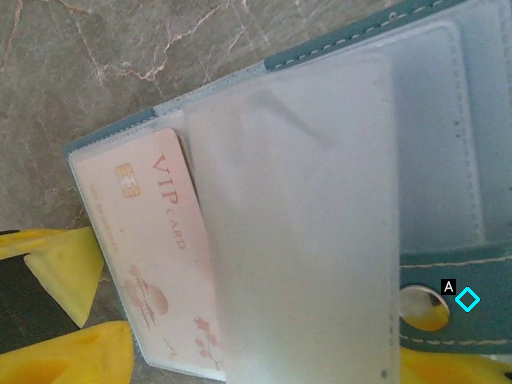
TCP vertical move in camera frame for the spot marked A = up
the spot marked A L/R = right
